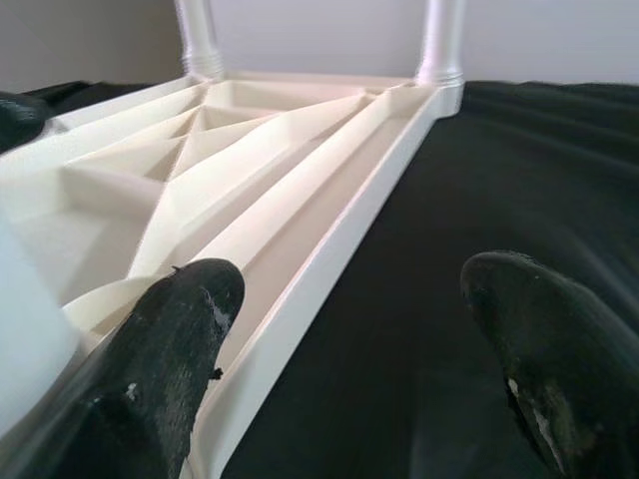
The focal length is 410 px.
Q1. The spot at pixel [104, 341] is how far from the camera?
A1. In this image, the depth of the spot at pixel [104, 341] is roughly 6.5 centimetres.

Q2. distance from camera to the spot at pixel [207, 17]?
A2. The distance from the camera to the spot at pixel [207, 17] comes out to 41.6 centimetres.

Q3. Give the depth of the spot at pixel [555, 286] relative to the camera.
A3. The distance from the camera to the spot at pixel [555, 286] is 7.2 centimetres.

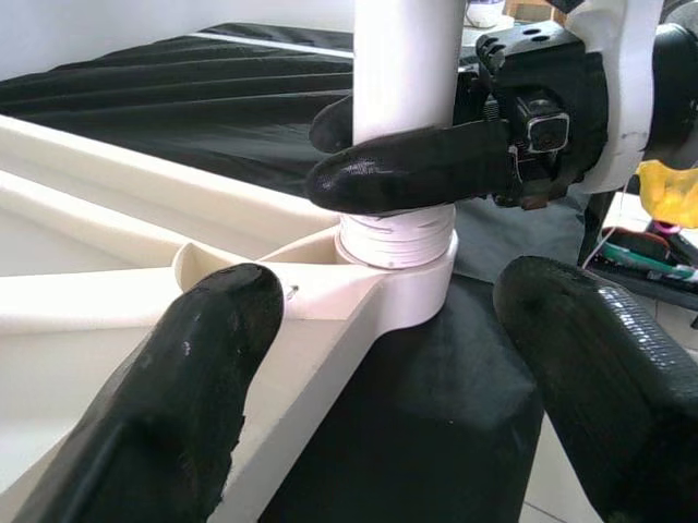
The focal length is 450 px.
Q4. The spot at pixel [173, 331] is how far from the camera?
A4. In this image, the depth of the spot at pixel [173, 331] is roughly 6.7 centimetres.

Q5. distance from camera to the spot at pixel [401, 203]?
A5. The distance from the camera to the spot at pixel [401, 203] comes out to 14.1 centimetres.

Q6. Give the depth of the spot at pixel [658, 50] relative to the camera.
A6. The distance from the camera to the spot at pixel [658, 50] is 13.6 centimetres.

